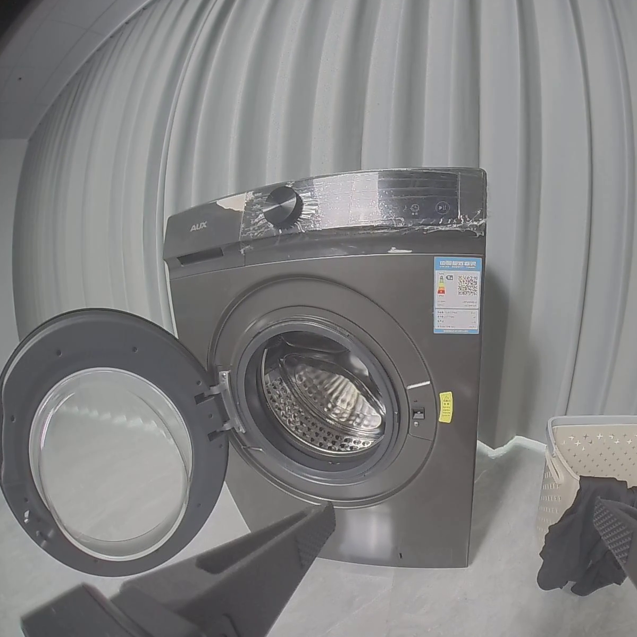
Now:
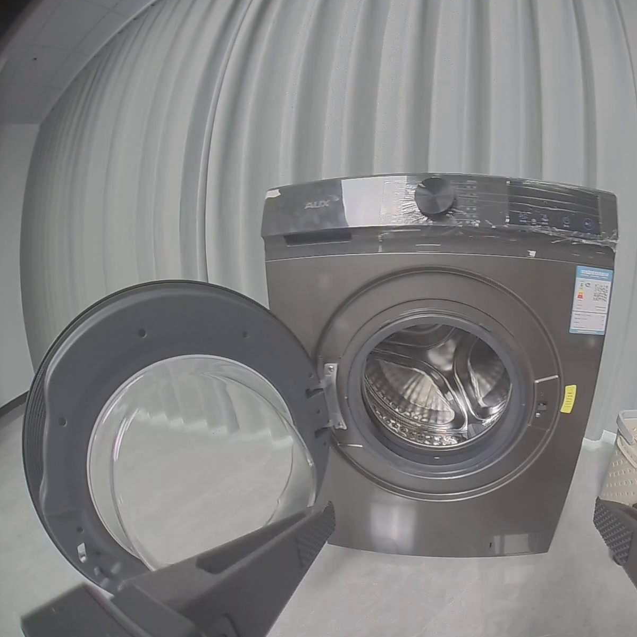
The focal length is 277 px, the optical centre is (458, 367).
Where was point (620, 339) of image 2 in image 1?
[572, 340]
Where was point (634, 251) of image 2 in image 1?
[584, 243]
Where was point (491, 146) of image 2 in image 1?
[423, 140]
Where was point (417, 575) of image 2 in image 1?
[332, 579]
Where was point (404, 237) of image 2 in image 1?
[264, 248]
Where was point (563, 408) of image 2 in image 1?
[441, 417]
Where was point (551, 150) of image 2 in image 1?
[489, 140]
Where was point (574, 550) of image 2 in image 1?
[502, 566]
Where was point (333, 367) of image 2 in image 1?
[225, 374]
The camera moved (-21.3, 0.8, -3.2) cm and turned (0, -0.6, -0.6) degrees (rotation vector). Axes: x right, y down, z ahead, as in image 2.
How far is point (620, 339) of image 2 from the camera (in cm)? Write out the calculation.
In image 1: (572, 340)
Lens distortion: too large to triangulate
Depth by eye ≈ 99.7 cm
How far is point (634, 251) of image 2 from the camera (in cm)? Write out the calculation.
In image 1: (584, 243)
Lens distortion: too large to triangulate
Depth by eye ≈ 87.9 cm
